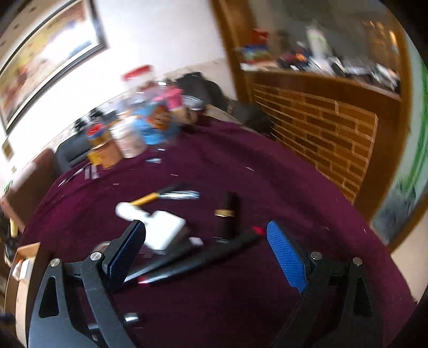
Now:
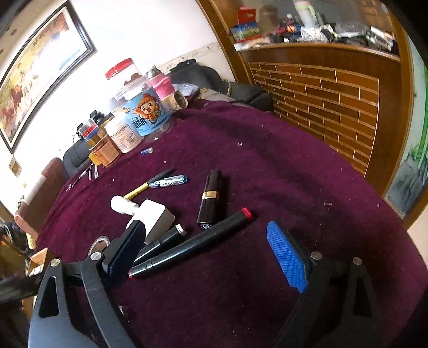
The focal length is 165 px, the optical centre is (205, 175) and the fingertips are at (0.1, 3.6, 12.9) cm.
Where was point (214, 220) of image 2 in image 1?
[229, 236]
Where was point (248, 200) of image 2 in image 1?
[258, 221]
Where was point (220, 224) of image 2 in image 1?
[234, 240]
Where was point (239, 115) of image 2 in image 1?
[249, 140]
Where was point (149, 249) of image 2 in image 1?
[165, 258]
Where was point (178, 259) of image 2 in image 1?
[193, 269]
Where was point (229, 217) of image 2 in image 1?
[242, 234]
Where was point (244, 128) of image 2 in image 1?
[254, 154]
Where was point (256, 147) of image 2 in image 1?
[265, 173]
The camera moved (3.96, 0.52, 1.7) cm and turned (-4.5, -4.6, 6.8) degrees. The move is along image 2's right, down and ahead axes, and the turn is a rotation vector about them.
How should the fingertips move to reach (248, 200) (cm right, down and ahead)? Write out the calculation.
Match in image 1: (258, 221)
Lens distortion: too large to triangulate
Depth ≈ 17.2 cm
Right of the camera = (x - centre x) × depth / focal length = (248 - 205) × 17.2 / 165 = 4.5 cm
Down from the camera = (y - centre y) × depth / focal length = (200 - 175) × 17.2 / 165 = 2.6 cm
Offset = (right, down, depth) - fingertips = (4.5, 2.6, 17.2) - (0.1, 3.6, 12.9) = (4.4, -1.0, 4.3) cm
Is that point where the fingertips would close? no
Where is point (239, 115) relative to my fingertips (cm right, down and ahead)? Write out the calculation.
Match in image 1: (249, 140)
Lens distortion: small
Without the rotation = (249, 140) rotated by (4.5, 4.6, -6.8) degrees = (259, 119)
Disparity in x = 259 - 239 = 20 px
Pixels from centre = 259 - 205 = 54 px
Depth = (focal length × move right - pixels from centre × move ahead) / disparity = (165 × 3.96 - 54 × 1.7) / 20 = (653.4 - 91.8) / 20 = 561.6 / 20 = 28.1 cm
Right of the camera ≈ 6.2 cm
Down from the camera ≈ -10.9 cm
Offset = (right, down, depth) - fingertips = (6.2, -10.9, 28.1) - (0.1, 3.6, 12.9) = (6.1, -14.5, 15.2) cm
Is that point where the fingertips would close? no
